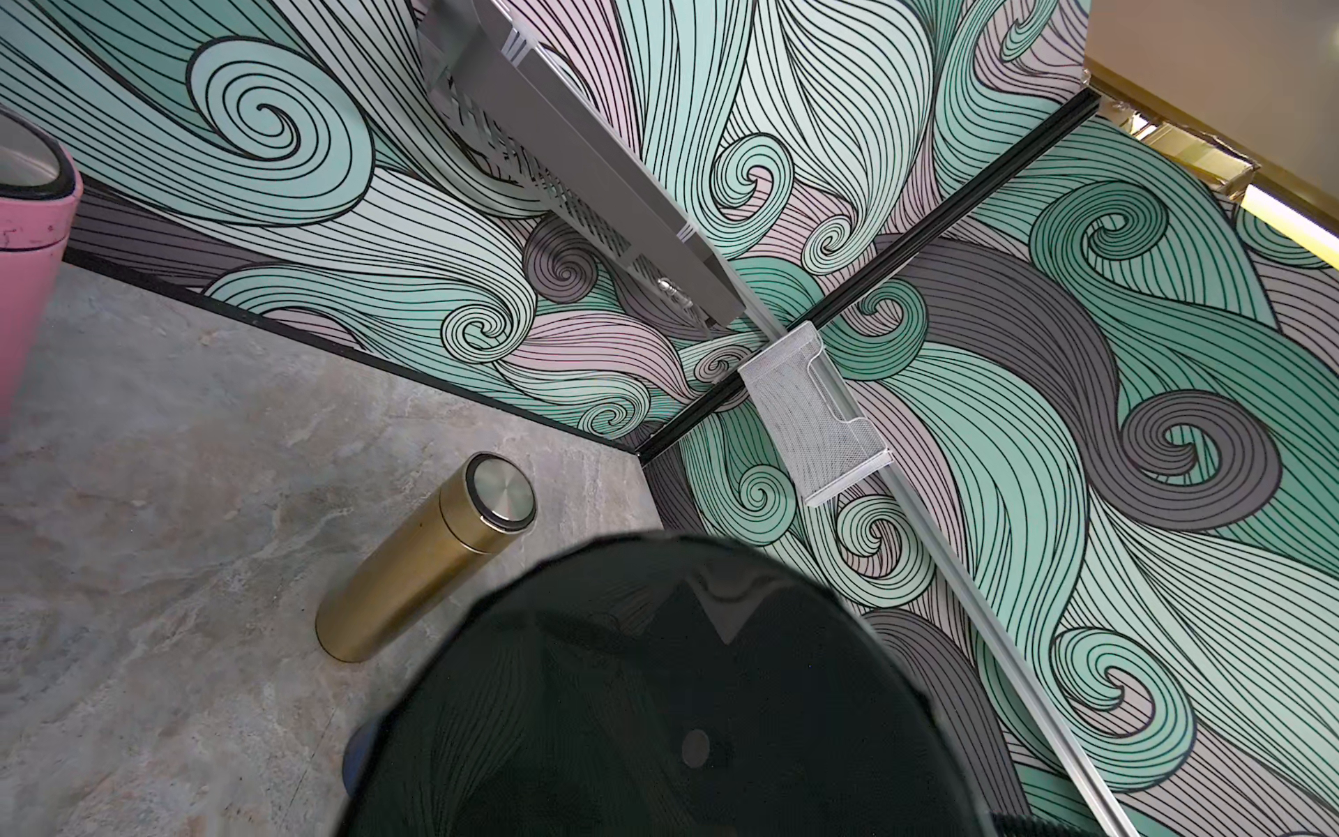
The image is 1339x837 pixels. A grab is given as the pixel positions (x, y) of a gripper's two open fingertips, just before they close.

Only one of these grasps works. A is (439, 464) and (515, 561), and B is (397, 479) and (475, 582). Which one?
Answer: A

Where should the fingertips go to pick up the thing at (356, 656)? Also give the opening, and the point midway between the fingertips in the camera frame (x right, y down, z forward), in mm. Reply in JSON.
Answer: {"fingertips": [[439, 466], [517, 557]], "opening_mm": 84, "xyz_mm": [-133, 58, 342]}

